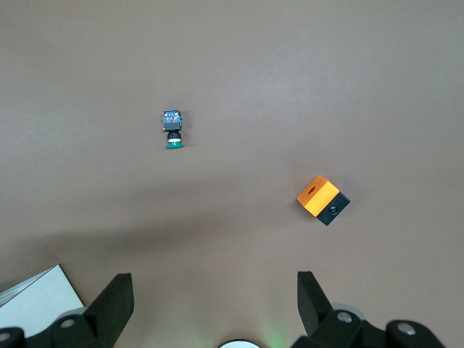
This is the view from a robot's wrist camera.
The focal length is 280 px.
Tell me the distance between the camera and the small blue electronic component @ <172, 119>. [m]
0.588 m
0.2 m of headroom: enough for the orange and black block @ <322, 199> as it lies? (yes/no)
Yes
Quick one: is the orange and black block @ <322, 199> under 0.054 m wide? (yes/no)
No
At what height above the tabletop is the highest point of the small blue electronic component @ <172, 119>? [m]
0.028 m
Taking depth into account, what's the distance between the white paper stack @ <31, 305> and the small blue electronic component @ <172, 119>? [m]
0.470 m
